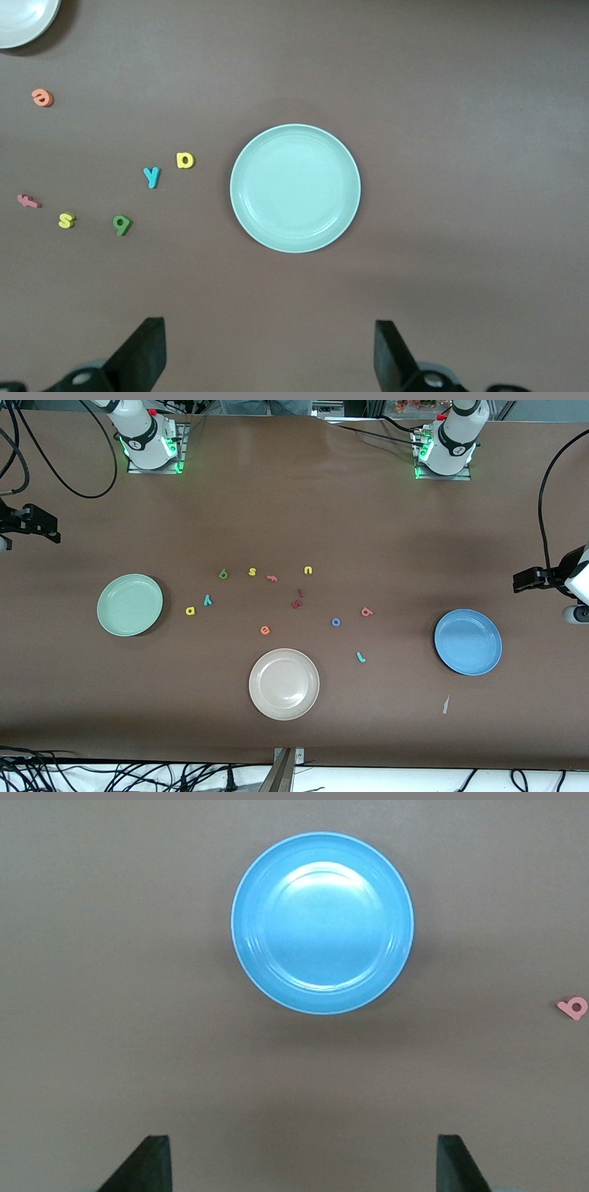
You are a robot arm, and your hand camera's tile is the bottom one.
How much further along its pointing direction must the tool tip go to reach the level of the blue plate seen at x=325, y=923?
A) 6.5 inches B) 14.0 inches

B

